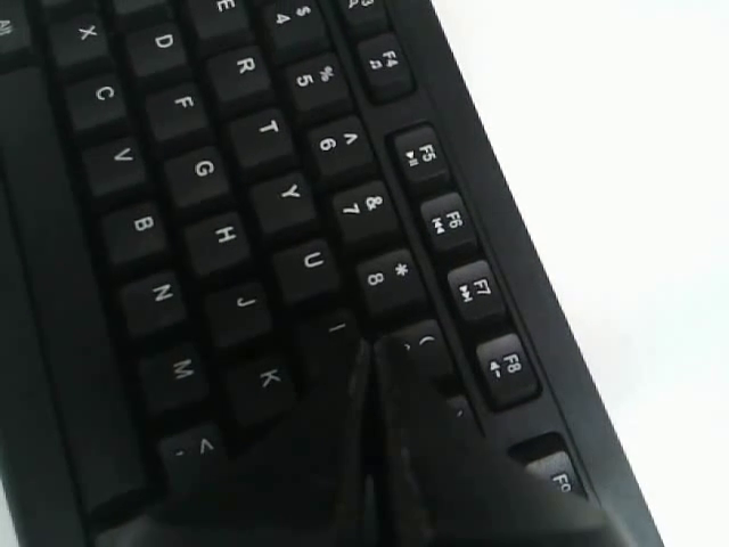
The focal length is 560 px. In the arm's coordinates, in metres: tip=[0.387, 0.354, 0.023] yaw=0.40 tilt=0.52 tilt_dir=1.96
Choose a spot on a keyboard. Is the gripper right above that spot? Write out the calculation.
Keyboard: at (252, 187)
Spot straight below the gripper: (369, 402)
Error right in the image ≈ -0.030 m
Error up in the image ≈ 0.053 m
Image right, in the arm's axes = (cos(yaw), sin(yaw)) = (cos(0.40), sin(0.40)) = (0.921, 0.389)
Image up, in the arm's axes = (-sin(yaw), cos(yaw)) = (-0.389, 0.921)
Move = error right × image right + error up × image up = -0.030 × (0.921, 0.389) + 0.053 × (-0.389, 0.921) = (-0.048, 0.037) m
New position = tip + move = (0.387, 0.354) + (-0.048, 0.037) = (0.339, 0.391) m
Distance to move = √((-0.048)² + 0.037²) = 0.061 m
Lined up (within 0.02 m)? 0.061 ≥ 0.02, so no
